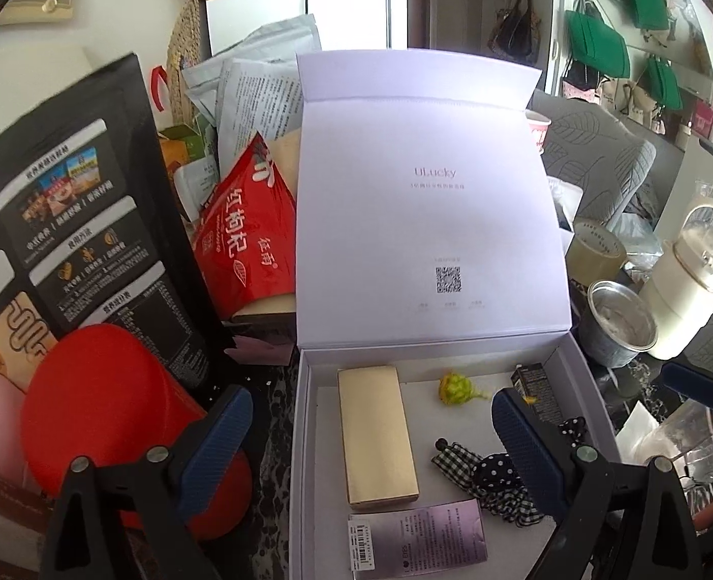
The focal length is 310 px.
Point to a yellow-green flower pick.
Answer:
[455,389]

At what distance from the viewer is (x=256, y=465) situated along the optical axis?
0.211 metres

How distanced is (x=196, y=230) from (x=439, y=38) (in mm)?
3486

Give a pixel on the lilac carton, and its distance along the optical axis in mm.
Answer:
[418,538], 152 mm

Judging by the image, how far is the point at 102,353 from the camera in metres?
0.107

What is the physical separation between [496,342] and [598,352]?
13.5 centimetres

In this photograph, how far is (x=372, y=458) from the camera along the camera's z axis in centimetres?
17.7

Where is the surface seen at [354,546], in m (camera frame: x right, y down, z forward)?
(-0.003, 0.164, 0.151)

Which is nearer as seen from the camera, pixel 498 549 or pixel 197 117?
pixel 498 549

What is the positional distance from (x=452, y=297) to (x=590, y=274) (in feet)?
0.842

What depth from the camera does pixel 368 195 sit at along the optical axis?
0.235 metres

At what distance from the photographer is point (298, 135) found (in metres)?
0.267

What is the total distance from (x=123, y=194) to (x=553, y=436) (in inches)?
9.18

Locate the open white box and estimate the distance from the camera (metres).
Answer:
(302, 464), 0.173 metres

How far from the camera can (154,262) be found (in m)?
0.172

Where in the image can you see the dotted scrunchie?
(497, 469)

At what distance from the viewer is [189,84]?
12.43 inches

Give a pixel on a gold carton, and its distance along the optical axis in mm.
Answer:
(376,444), 184 mm

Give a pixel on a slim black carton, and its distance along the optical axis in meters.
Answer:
(535, 393), 0.217 meters

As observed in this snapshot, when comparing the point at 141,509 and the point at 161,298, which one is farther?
the point at 161,298

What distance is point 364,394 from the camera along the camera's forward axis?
210 millimetres

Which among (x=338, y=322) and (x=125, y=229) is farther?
(x=338, y=322)

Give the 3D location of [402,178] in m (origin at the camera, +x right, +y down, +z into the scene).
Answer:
(0.036, -0.089, 0.237)
